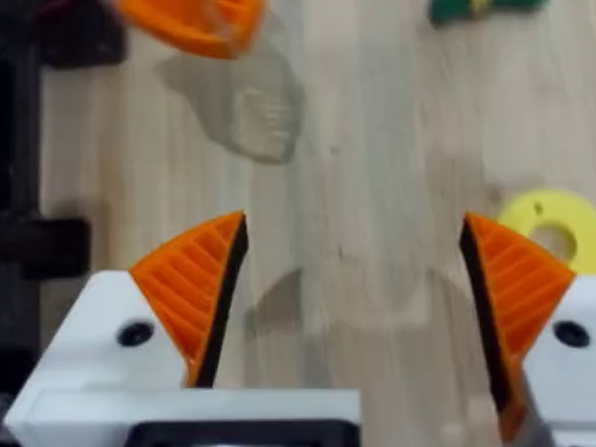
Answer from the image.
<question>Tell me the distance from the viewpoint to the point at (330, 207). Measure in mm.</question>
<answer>363 mm.</answer>
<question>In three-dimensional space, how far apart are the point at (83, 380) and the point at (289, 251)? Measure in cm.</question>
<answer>25.0 cm.</answer>
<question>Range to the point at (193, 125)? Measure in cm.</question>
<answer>38.8 cm.</answer>
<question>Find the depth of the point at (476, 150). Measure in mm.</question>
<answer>357 mm.</answer>
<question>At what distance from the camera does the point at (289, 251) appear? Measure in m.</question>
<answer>0.361 m.</answer>
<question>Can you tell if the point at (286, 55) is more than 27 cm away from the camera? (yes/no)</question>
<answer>Yes.</answer>
